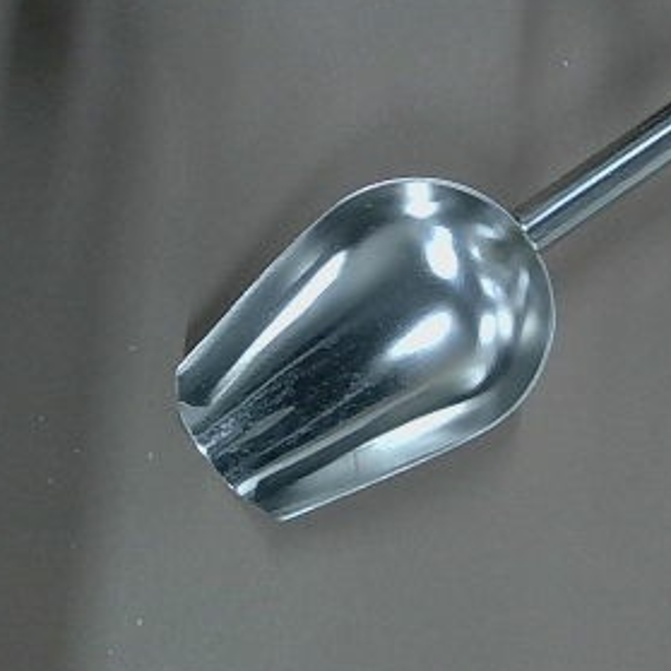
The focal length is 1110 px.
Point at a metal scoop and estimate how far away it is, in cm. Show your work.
Location: (395, 333)
Edge pixels: (403, 178), (550, 350)
Apparent size = sqrt((550 - 403)**2 + (350 - 178)**2) = 226 px
True size ~ 8.0 cm
Distance from the camera = focal length * true size / apparent size = 1110 * 8.0 / 226 = 39.3 cm
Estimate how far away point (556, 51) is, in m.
0.440
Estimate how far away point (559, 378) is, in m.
0.439
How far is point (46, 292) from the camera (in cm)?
42.9
